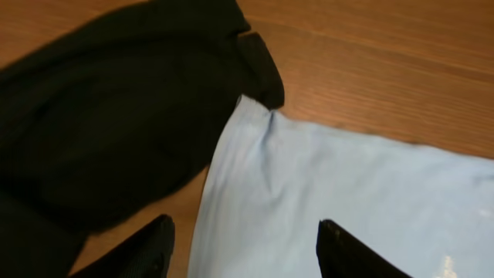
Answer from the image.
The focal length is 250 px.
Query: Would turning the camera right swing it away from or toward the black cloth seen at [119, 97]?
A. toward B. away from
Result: B. away from
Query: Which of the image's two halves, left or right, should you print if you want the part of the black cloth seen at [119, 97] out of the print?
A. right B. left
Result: A. right
